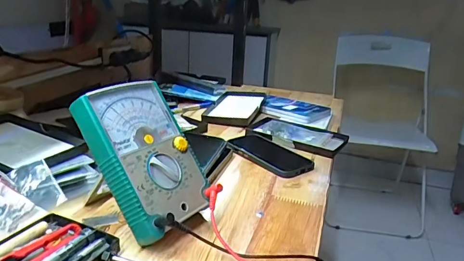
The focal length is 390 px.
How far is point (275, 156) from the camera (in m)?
0.63
